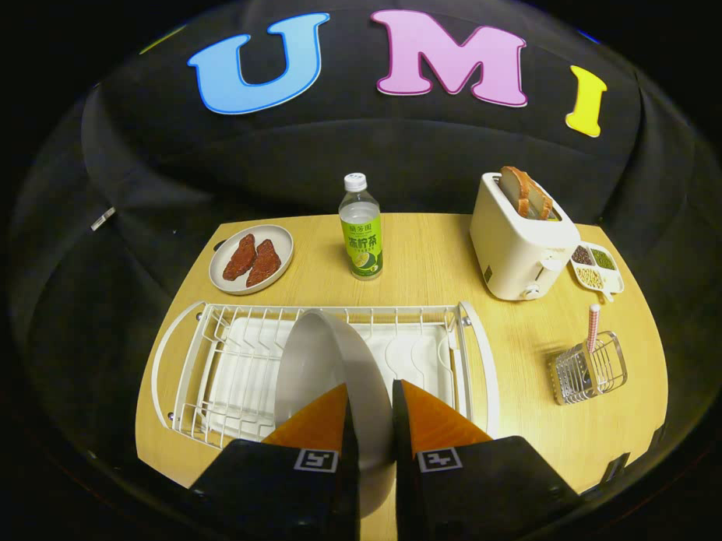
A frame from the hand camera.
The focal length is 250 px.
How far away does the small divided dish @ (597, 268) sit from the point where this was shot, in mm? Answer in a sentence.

The small divided dish @ (597, 268) lies at roughly 394 mm from the camera.

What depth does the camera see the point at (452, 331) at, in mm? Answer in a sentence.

Seen from the camera, the point at (452, 331) lies at a depth of 357 mm.

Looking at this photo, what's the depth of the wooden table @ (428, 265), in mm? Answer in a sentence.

From where the picture was taken, the wooden table @ (428, 265) is about 481 mm away.

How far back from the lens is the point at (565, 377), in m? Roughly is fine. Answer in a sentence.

The z-distance from the camera to the point at (565, 377) is 0.25 m.

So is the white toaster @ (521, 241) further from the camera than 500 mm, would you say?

no

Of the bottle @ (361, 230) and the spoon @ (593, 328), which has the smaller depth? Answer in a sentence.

Of the bottle @ (361, 230) and the spoon @ (593, 328), the one in front from the camera's view is the spoon.

